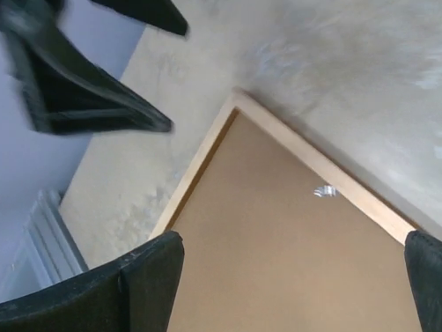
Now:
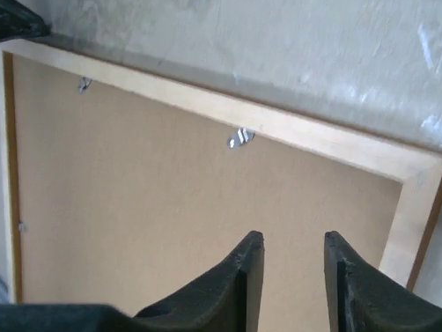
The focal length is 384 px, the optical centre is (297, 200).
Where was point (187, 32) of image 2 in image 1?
[405, 103]
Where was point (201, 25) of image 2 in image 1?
[422, 102]
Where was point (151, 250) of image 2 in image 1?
[290, 272]
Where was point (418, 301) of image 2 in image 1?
on the gripper
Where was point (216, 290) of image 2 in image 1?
on the gripper
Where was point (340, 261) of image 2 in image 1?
on the gripper
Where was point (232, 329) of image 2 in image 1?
on the gripper
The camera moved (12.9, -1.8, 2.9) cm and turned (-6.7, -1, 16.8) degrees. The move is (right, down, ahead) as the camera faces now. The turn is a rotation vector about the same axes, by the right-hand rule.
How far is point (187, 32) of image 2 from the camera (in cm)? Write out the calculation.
In image 1: (405, 103)
Lens distortion: small
Without the rotation = (405, 103) rotated by (6.7, 1, -16.8) degrees = (376, 24)
Disparity in x = 376 - 187 = 189 px
Pixels from centre = 376 - 297 = 79 px
Depth = (focal length * move right - pixels from centre * move ahead) / disparity = (384 * 12.9 - 79 * 2.9) / 189 = (4953.6 - 229.1) / 189 = 4724.5 / 189 = 25.0 cm
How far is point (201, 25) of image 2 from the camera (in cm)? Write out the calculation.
In image 1: (422, 102)
Lens distortion: small
Without the rotation = (422, 102) rotated by (6.7, 1, -16.8) degrees = (393, 17)
Disparity in x = 393 - 201 = 192 px
Pixels from centre = 393 - 297 = 96 px
Depth = (focal length * move right - pixels from centre * move ahead) / disparity = (384 * 12.9 - 96 * 2.9) / 192 = (4953.6 - 278.4) / 192 = 4675.2 / 192 = 24.3 cm
